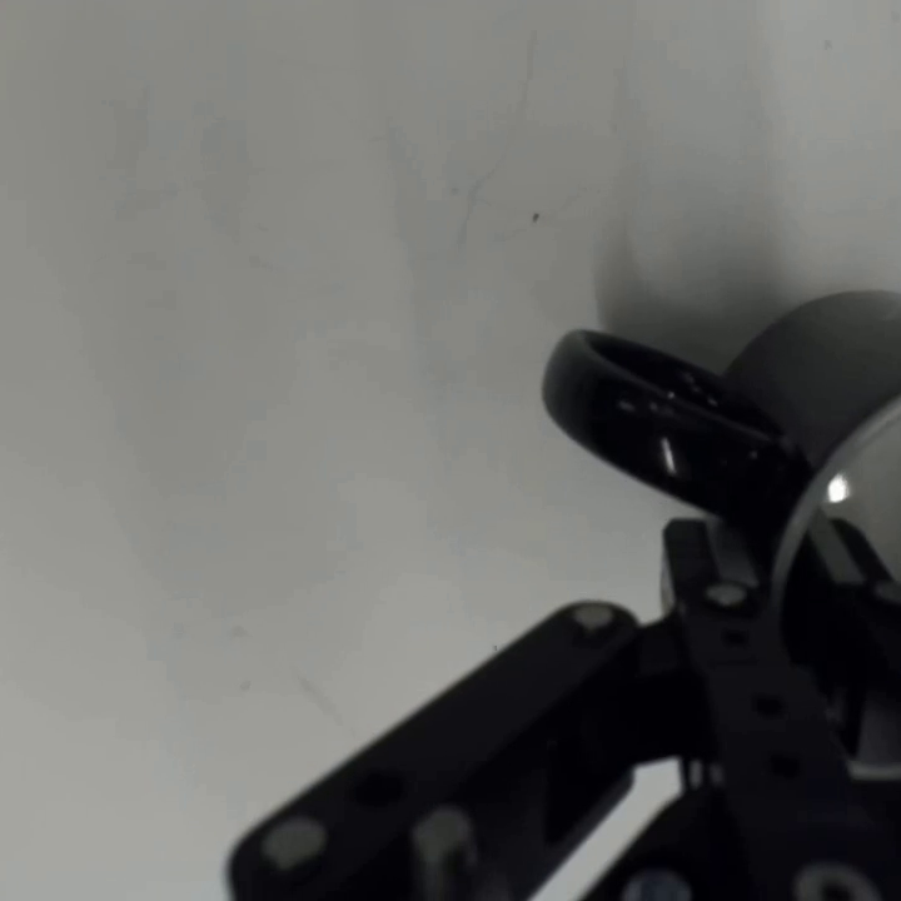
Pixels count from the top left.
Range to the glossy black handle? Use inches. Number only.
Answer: 5.9
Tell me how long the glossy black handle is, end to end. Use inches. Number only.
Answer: 1.9
